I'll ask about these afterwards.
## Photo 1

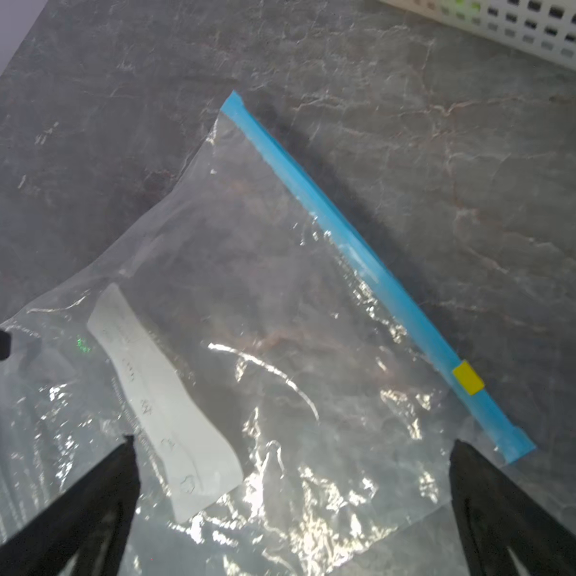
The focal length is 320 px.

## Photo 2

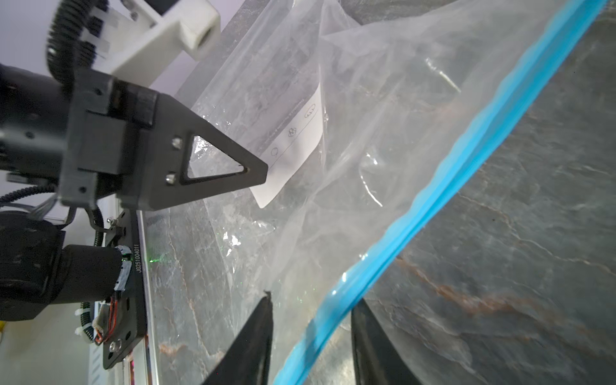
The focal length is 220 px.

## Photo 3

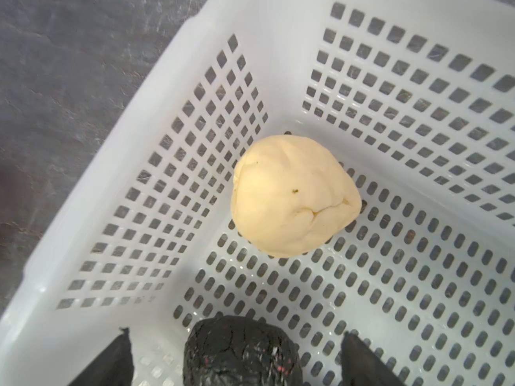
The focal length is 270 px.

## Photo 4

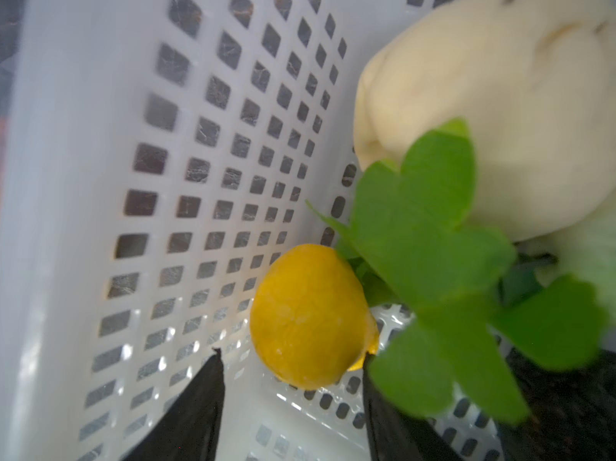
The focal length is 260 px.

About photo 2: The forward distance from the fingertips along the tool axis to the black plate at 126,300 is 12.1 centimeters.
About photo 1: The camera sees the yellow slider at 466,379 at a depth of 16.2 centimeters.
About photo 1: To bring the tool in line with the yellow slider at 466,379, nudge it right.
